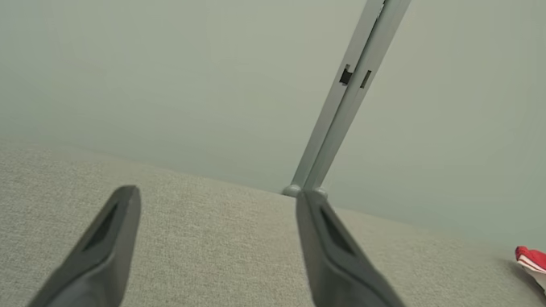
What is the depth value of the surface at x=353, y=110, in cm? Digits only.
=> 78.9
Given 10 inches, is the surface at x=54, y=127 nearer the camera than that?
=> No.
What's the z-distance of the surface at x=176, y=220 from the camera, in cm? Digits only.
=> 35.4
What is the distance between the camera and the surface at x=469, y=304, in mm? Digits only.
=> 396
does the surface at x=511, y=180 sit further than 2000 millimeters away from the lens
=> No.
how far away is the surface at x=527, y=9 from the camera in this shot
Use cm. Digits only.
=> 77.4
